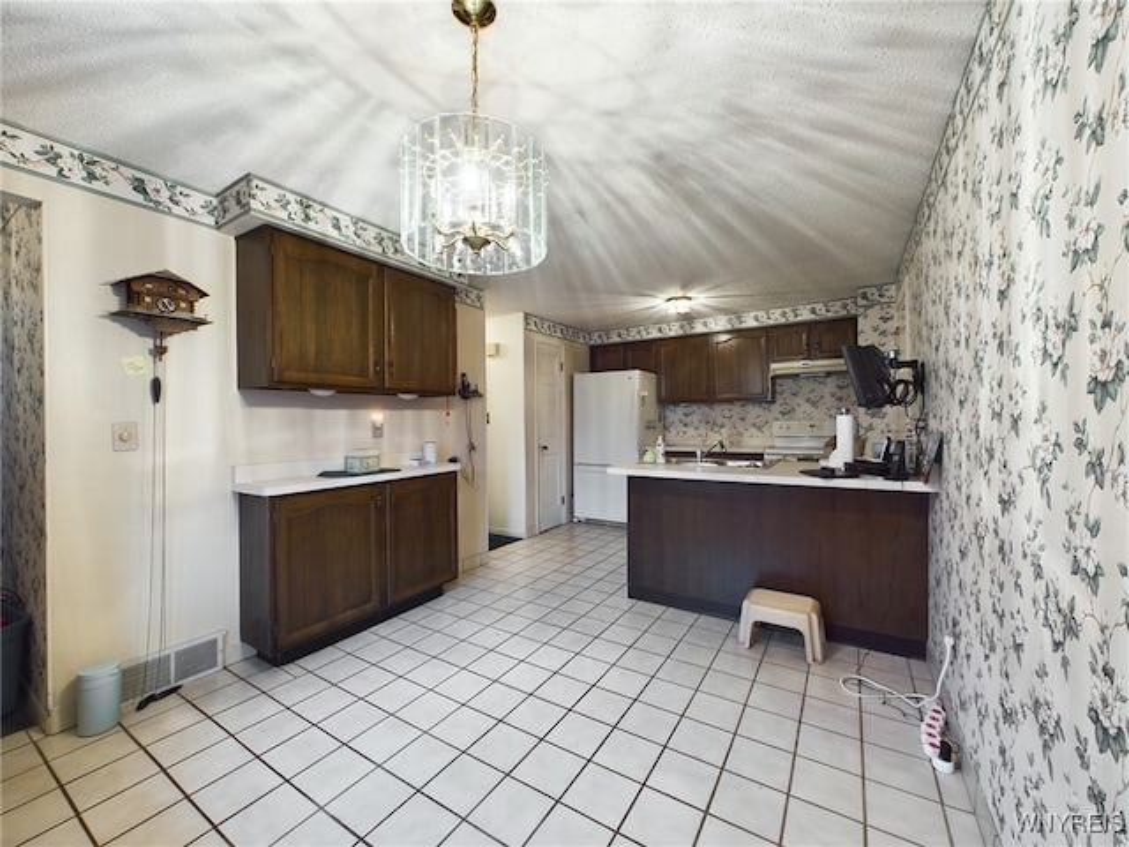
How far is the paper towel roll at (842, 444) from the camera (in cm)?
272.5
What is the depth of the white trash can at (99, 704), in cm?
183.9
